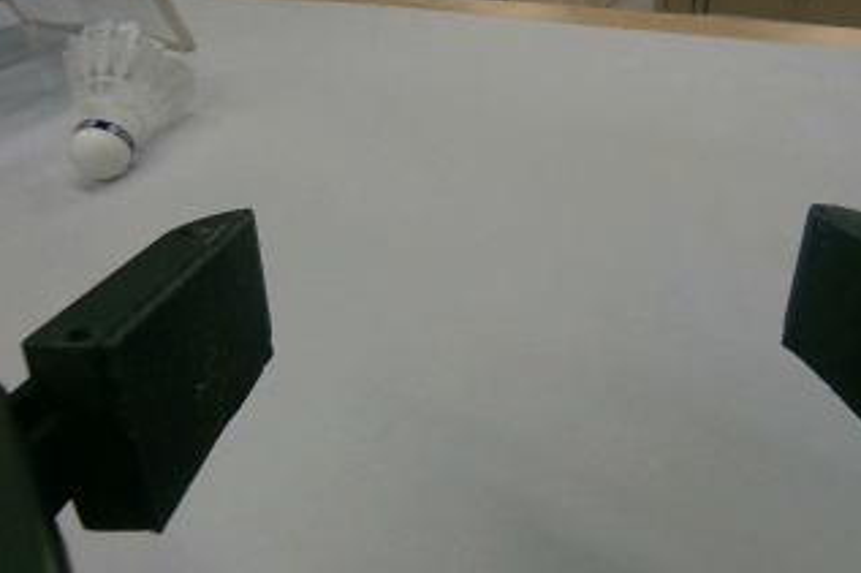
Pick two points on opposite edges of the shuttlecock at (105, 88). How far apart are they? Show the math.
Actual span: about 6.2 cm
Opposite edges: (68, 50), (150, 136)
Span in pixels = sqrt((150 - 68)^2 + (136 - 50)^2) = 119 px
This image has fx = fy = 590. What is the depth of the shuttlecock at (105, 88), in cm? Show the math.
Distance from the camera = focal length * actual span / span in pixels = 590 * 6.2 / 119 = 30.7 cm
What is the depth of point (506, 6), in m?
0.53
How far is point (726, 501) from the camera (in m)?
0.15
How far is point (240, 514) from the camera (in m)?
0.15
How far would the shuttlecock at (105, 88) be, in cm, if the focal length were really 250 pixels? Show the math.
Distance from the camera = focal length * actual span / span in pixels = 250 * 6.2 / 119 = 13.0 cm
